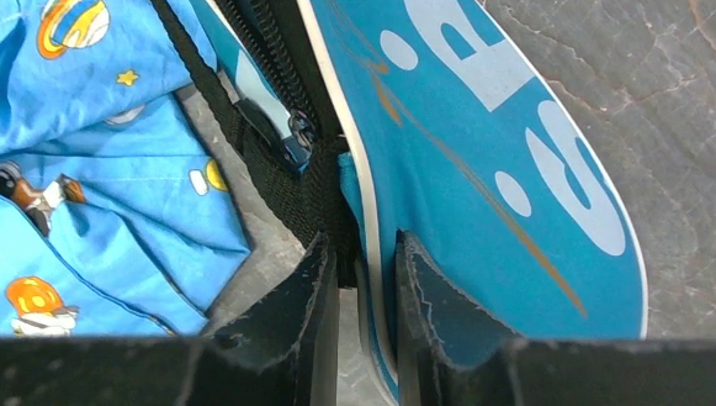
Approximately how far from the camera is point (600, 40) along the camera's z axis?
1.053 ft

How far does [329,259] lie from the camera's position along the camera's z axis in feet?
0.388

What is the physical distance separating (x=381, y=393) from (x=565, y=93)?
0.221 m

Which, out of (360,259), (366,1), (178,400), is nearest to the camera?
(178,400)

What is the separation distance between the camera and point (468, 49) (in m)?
0.234

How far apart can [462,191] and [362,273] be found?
0.054m

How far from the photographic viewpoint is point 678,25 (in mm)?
318

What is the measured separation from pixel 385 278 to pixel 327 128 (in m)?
0.039

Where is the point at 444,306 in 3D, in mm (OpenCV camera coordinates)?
(15, 17, 91)

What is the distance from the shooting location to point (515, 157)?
0.207m

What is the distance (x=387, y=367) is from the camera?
0.132m

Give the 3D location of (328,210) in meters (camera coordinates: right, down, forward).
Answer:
(-0.007, 0.002, 0.135)

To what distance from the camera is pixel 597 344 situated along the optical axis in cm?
3.4

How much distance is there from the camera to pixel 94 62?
12.75 inches

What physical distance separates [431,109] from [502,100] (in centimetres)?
5.9

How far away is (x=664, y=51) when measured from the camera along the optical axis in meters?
0.320

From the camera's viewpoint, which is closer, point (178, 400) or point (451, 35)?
point (178, 400)

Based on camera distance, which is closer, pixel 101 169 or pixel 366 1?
pixel 366 1

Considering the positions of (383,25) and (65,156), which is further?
(65,156)

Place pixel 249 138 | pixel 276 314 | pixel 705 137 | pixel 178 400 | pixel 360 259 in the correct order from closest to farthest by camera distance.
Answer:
pixel 178 400
pixel 276 314
pixel 360 259
pixel 249 138
pixel 705 137

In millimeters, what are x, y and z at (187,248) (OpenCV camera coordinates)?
(-99, 26, 317)

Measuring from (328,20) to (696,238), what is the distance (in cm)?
30.6
